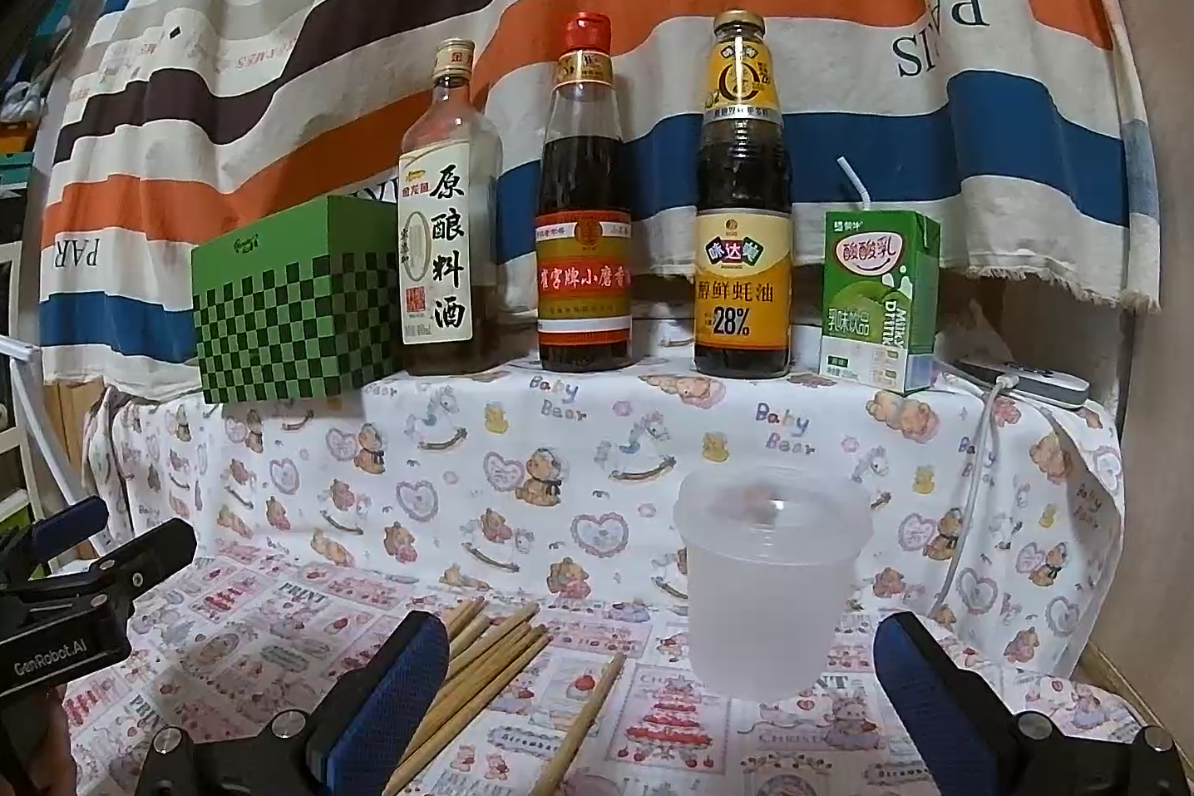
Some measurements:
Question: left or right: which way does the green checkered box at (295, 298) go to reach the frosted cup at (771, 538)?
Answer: Right

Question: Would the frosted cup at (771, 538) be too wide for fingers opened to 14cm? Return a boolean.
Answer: False

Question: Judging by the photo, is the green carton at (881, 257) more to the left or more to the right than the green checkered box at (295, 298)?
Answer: Right

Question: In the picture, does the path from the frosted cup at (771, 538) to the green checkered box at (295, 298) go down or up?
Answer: Up

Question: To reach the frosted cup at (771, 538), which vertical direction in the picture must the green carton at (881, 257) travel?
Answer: Down

